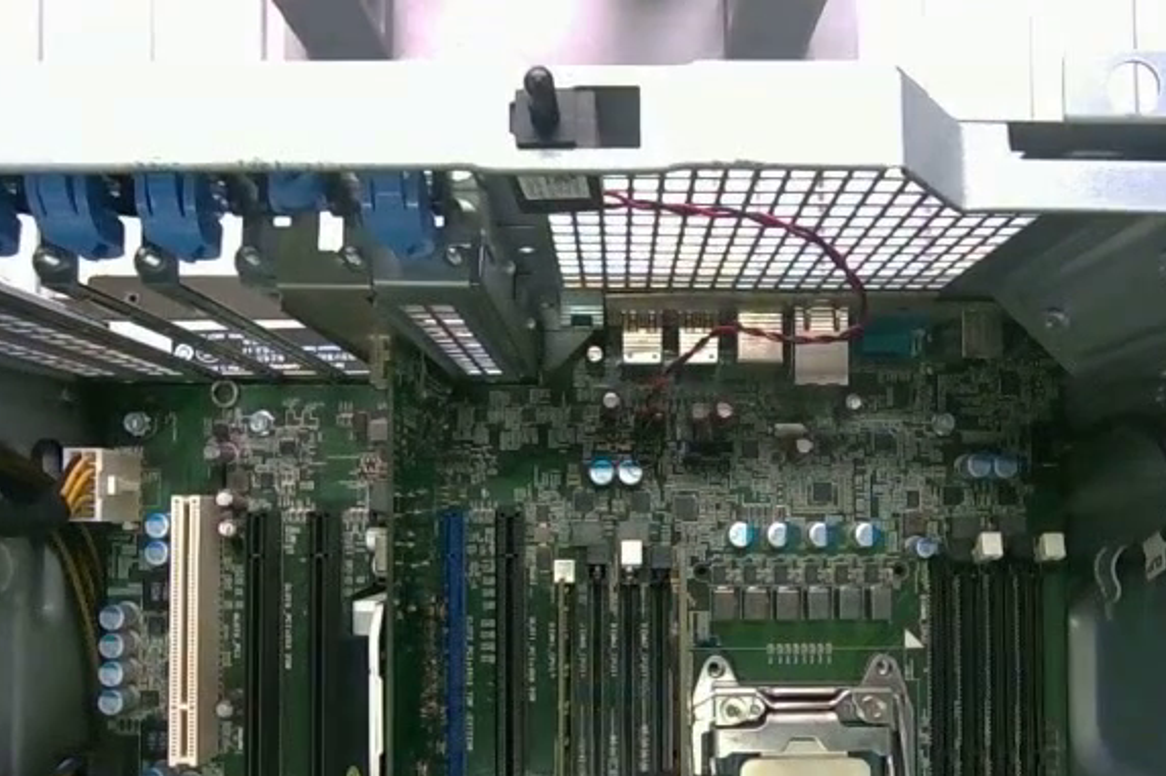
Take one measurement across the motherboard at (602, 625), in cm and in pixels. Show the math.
True size ≈ 31.1 cm
Opposite edges: (131, 662), (1060, 591)
Size in the image = sqrt((1060 - 131)^2 + (662 - 591)^2) = 932 px
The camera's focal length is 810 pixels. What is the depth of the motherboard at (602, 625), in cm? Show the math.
Distance from the camera = focal length * true size / size in the image = 810 * 31.1 / 932 = 27.0 cm
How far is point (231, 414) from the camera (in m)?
0.269
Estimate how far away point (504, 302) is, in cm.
19.2
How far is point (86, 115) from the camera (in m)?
0.119
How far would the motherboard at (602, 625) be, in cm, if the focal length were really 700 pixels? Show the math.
Distance from the camera = focal length * true size / size in the image = 700 * 31.1 / 932 = 23.4 cm
